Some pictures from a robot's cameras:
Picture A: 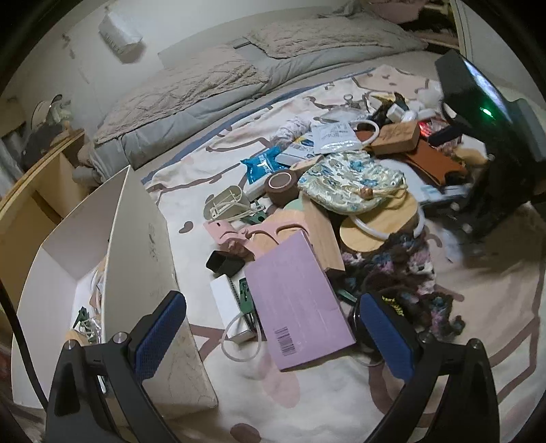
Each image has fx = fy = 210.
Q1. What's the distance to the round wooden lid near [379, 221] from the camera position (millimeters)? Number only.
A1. 166

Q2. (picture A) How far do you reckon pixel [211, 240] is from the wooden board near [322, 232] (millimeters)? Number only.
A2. 149

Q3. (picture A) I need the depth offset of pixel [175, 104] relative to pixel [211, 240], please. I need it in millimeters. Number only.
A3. 323

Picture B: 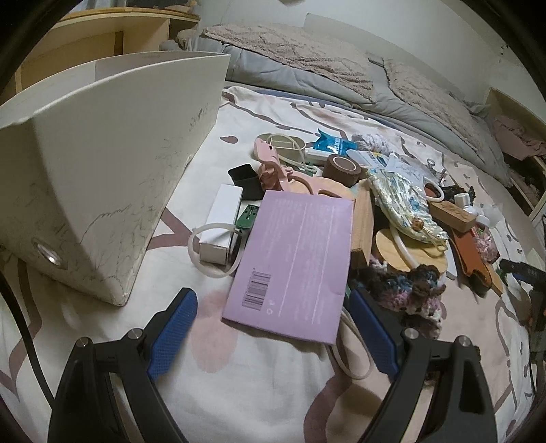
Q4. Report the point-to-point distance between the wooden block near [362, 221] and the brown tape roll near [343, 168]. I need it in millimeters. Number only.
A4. 99

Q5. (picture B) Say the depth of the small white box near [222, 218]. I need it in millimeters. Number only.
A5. 139

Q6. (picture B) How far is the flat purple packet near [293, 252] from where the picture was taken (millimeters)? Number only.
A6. 123

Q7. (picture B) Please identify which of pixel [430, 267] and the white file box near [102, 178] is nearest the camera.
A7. white file box near [102, 178]

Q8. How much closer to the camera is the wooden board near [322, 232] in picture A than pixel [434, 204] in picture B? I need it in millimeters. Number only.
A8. 43

